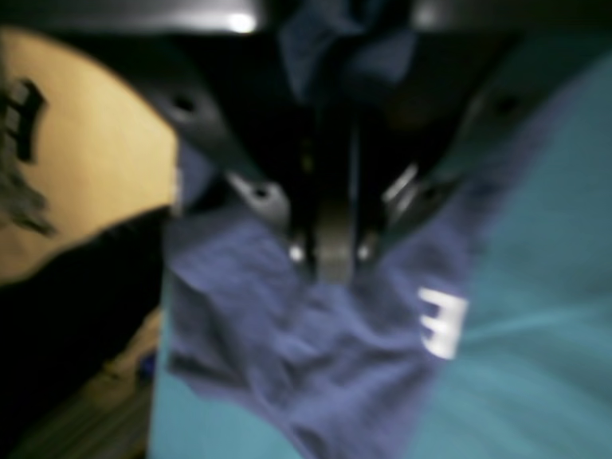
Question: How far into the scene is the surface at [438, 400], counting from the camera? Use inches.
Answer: 10.4 in

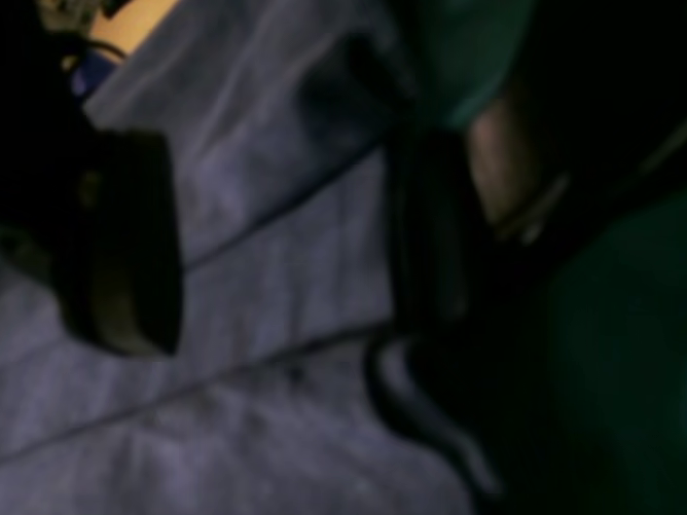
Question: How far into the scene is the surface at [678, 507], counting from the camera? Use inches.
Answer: 2.9 in

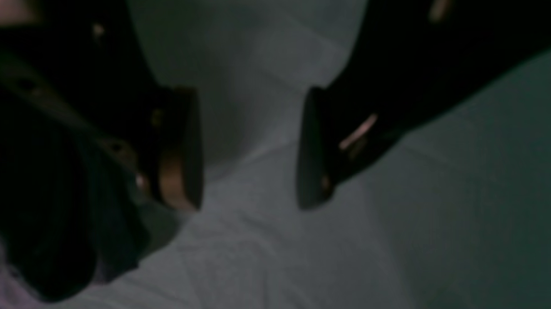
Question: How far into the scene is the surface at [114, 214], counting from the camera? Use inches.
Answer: 7.2 in

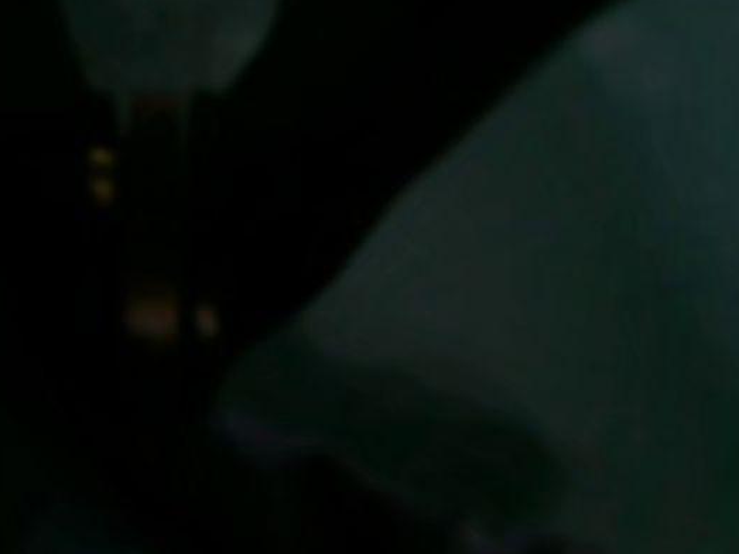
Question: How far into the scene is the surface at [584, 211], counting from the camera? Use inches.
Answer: 5.9 in

